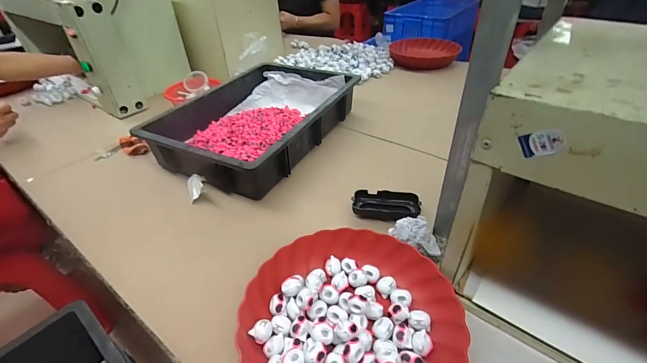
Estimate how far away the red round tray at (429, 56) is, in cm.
114.9
